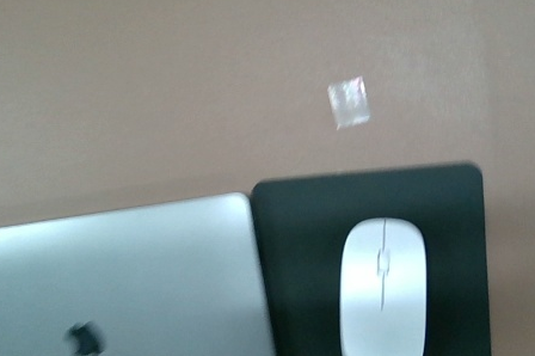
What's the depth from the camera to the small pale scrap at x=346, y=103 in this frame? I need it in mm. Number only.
317

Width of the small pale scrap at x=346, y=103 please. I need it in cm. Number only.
2.4

